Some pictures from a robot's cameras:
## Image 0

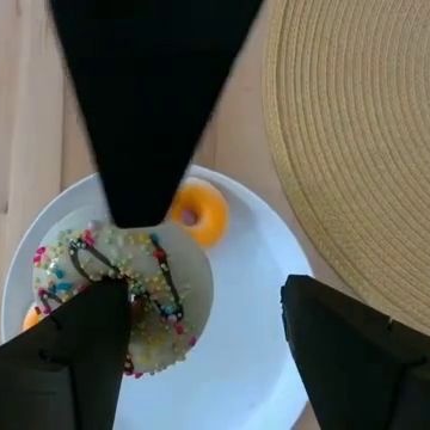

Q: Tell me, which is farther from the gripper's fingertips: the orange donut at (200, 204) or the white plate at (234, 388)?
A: white plate
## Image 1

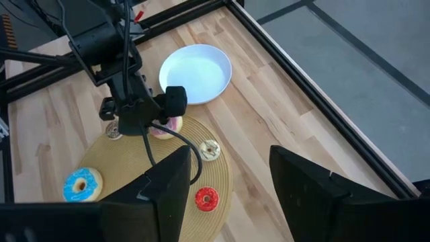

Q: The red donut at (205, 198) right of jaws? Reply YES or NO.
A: NO.
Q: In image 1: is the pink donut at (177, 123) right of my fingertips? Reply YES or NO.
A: NO.
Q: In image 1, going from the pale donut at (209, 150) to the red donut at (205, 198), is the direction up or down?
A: down
